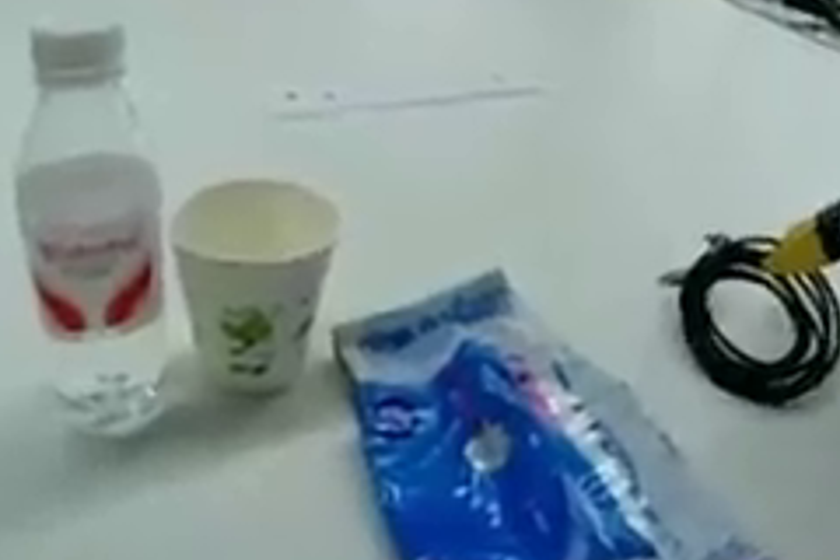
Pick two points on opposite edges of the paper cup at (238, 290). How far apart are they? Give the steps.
Physical span ~ 9.5 cm
Edge pixels: (216, 378), (268, 178)
Apparent span = sqrt((268 - 216)**2 + (378 - 178)**2) = 207 px
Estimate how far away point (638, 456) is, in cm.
33.2
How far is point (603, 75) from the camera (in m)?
0.819
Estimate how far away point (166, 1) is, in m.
0.824
